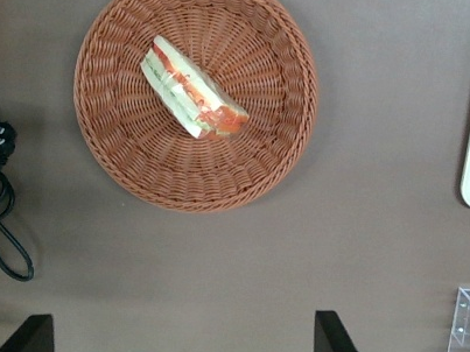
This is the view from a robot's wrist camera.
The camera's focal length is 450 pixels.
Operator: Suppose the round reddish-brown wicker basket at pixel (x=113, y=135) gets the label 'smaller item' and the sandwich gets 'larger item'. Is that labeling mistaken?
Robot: yes
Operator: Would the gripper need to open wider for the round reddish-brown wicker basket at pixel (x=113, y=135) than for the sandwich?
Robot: yes
